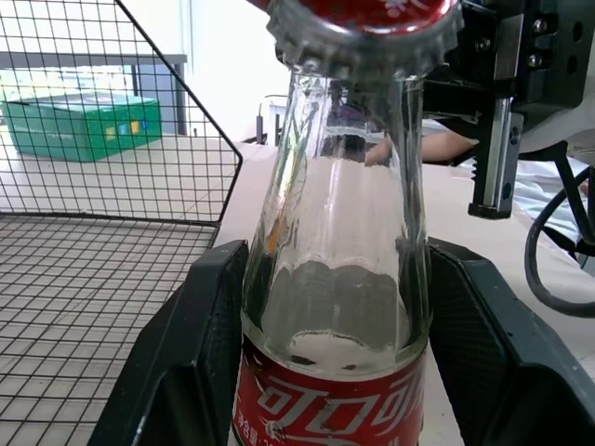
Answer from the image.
the crimped cap seen at 363,28 camera distance	2.4 inches
farther object (the point at 152,268 | the point at 522,124)	the point at 152,268
farther one between the point at 495,195 and the point at 374,77	the point at 495,195
the point at 580,64 depth	4.8 inches
sensor-to-point at 513,130 distance	5.1 inches
the point at 535,134 distance from lens	5.8 inches
true distance the point at 535,134 to the crimped cap seen at 363,28	4.8 inches
